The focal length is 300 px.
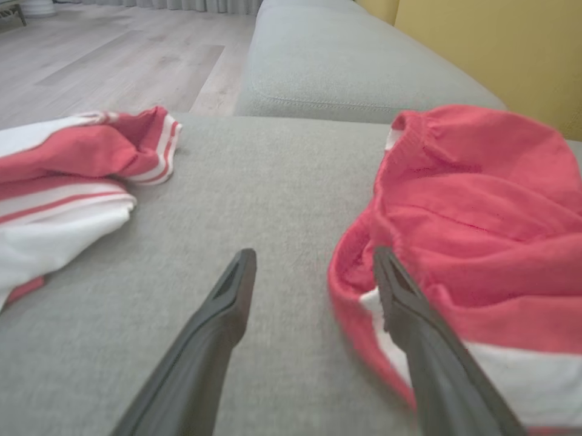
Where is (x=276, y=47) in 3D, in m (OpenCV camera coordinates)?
(-0.033, -0.396, 0.703)

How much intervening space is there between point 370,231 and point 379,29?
1042mm

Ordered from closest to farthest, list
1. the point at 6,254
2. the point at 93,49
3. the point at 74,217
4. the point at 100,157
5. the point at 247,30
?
the point at 6,254 < the point at 74,217 < the point at 100,157 < the point at 93,49 < the point at 247,30

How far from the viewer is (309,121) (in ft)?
1.169

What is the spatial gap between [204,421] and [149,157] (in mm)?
199

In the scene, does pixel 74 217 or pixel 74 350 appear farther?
pixel 74 217

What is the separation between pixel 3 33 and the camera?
6.645 feet

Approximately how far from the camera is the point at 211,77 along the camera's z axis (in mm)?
1568

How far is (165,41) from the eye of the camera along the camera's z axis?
206.2 centimetres

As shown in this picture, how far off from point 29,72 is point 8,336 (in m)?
1.905

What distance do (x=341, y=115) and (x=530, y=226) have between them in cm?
39.5

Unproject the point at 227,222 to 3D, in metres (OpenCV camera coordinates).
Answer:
(-0.043, 0.003, 0.204)

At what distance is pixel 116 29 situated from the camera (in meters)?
2.235

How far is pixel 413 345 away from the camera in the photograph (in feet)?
0.235

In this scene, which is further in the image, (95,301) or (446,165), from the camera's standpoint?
(446,165)

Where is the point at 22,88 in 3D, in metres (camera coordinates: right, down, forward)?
(-1.155, -0.559, 1.324)

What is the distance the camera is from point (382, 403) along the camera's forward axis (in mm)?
126

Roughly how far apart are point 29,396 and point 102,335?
35 millimetres

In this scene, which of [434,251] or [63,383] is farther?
[434,251]

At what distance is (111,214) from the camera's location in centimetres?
17.7

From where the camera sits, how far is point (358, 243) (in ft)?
0.599

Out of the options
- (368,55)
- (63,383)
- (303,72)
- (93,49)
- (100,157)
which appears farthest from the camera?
(93,49)

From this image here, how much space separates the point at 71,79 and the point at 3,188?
164.8cm
